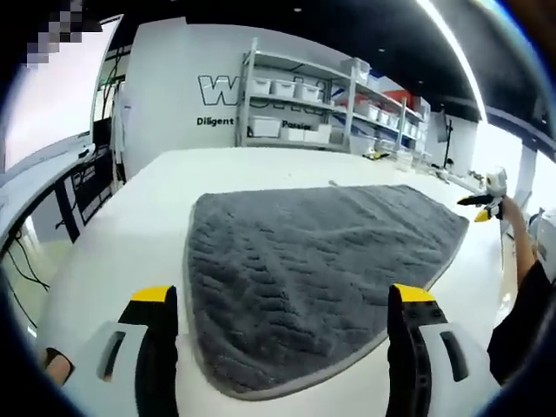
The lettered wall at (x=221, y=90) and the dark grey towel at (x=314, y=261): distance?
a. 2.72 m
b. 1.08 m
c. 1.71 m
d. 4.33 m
a

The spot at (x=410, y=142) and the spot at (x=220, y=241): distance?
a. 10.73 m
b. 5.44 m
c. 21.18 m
b

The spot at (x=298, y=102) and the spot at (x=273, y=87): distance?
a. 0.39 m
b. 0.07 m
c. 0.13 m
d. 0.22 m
a

